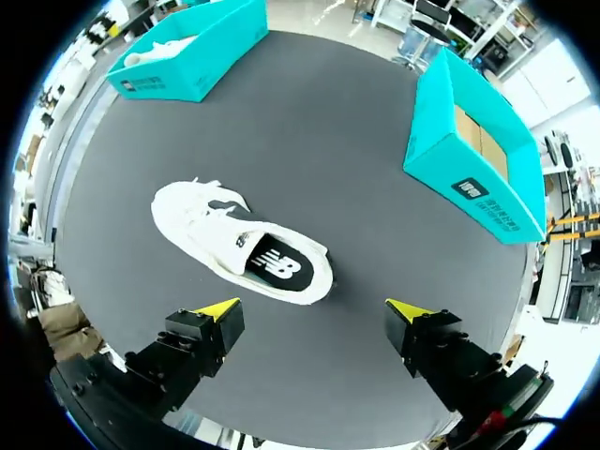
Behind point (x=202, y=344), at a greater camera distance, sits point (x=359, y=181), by 241 mm.
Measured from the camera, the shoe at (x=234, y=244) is 191 mm away.
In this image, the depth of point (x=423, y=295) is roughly 302 mm.
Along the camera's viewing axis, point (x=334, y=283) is 287 mm out.
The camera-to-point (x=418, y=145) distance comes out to 268 mm.
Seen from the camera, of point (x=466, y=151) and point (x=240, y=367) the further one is point (x=240, y=367).
